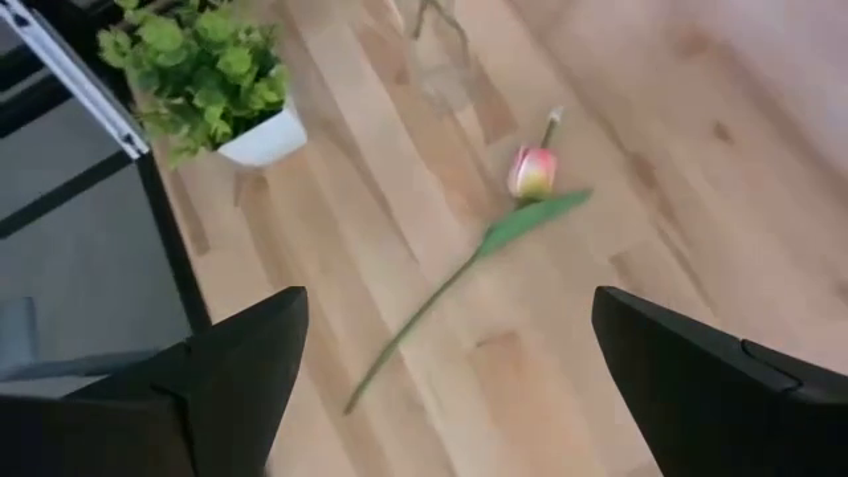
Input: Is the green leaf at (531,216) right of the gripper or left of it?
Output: right
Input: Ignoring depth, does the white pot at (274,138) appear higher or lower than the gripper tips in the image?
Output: higher
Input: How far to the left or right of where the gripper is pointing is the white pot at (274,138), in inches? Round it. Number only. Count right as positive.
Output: -5
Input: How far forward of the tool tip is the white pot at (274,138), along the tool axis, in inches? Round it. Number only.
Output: 11
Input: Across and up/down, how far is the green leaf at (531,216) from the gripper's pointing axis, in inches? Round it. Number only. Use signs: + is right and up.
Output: (3, -2)
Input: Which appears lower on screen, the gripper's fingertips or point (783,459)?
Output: point (783,459)
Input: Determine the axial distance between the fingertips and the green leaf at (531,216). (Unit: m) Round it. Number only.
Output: 0.23
